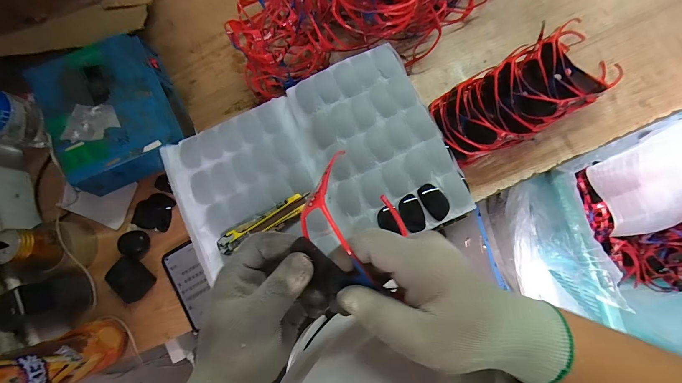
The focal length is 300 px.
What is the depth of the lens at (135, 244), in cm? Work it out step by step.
Edge pixels: (117, 244), (150, 244)
Actual span ≈ 6.6 cm
Span in pixels = 150 - 117 = 33 px
Depth = focal length * actual span / span in pixels = 300 * 6.6 / 33 = 60.0 cm
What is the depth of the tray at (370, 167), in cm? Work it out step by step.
Edge pixels: (184, 222), (436, 123)
Actual span ≈ 42.4 cm
Span in pixels = sqrt((436 - 184)^2 + (222 - 123)^2) = 271 px
Depth = focal length * actual span / span in pixels = 300 * 42.4 / 271 = 46.9 cm
